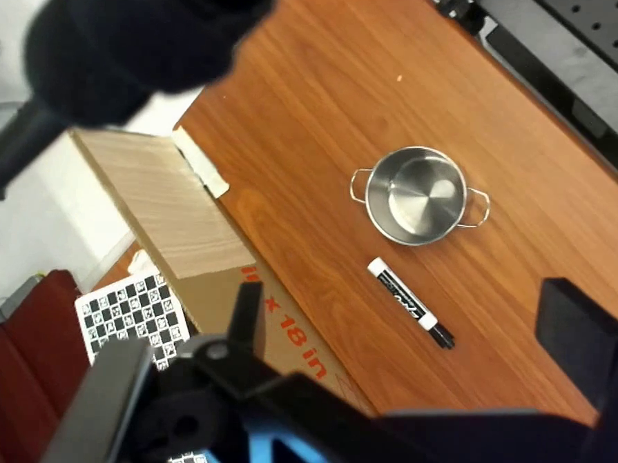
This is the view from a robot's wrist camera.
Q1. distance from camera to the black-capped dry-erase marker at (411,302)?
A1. about 54.6 cm

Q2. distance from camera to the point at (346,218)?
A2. about 59.7 cm

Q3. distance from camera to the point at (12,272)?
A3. about 224.3 cm

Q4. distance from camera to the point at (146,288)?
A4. about 75.9 cm

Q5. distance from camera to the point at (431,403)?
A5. about 55.8 cm

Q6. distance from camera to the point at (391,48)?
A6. about 56.6 cm

